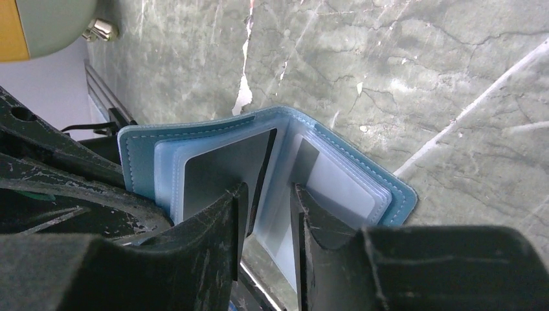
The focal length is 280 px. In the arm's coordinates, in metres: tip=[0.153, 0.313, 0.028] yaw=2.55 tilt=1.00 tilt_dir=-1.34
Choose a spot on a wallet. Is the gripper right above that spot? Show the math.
Wallet: at (267, 148)
Spot straight below the gripper: (297, 180)
Error right in the image ≈ -0.004 m
Error up in the image ≈ 0.022 m
Image right, in the arm's axes = (cos(yaw), sin(yaw)) = (cos(2.55), sin(2.55)) = (-0.830, 0.558)
Image up, in the arm's axes = (-sin(yaw), cos(yaw)) = (-0.558, -0.830)
Move = error right · image right + error up · image up = -0.004 · (-0.830, 0.558) + 0.022 · (-0.558, -0.830) = (-0.009, -0.020) m
New position = tip + move = (0.153, 0.313) + (-0.009, -0.020) = (0.144, 0.293) m
Length of the move = √((-0.009)² + (-0.020)²) = 0.022 m
Lined up (within 0.02 m)? 0.022 ≥ 0.02, so no
